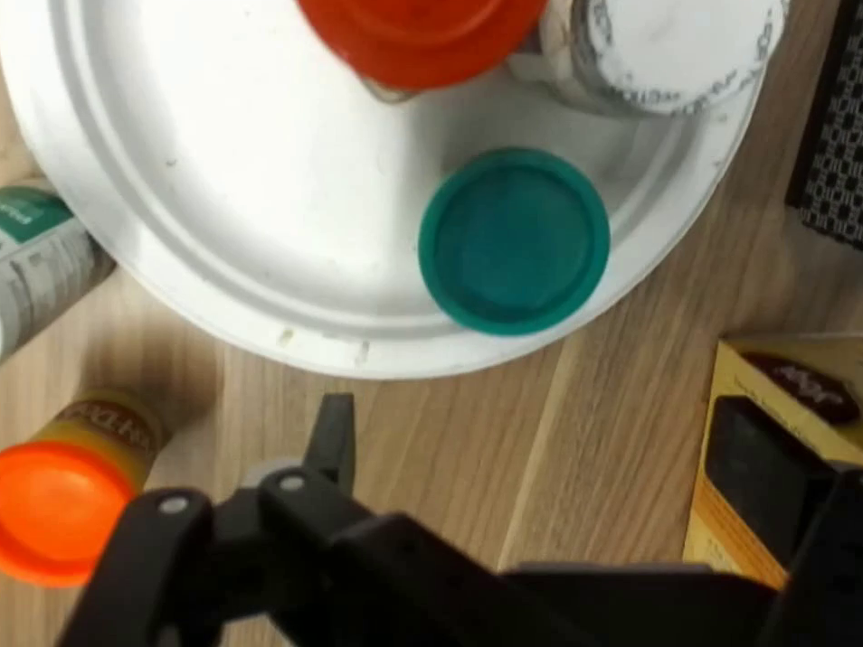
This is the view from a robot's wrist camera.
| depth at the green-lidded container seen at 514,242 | 17.5 centimetres |
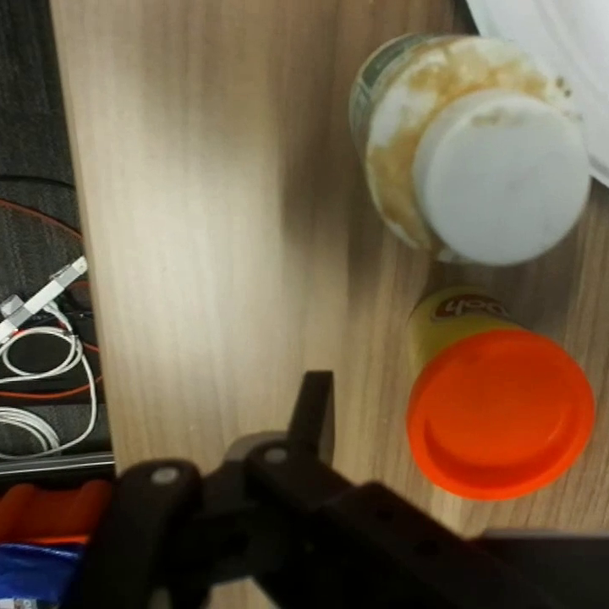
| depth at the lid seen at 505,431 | 17.1 centimetres |
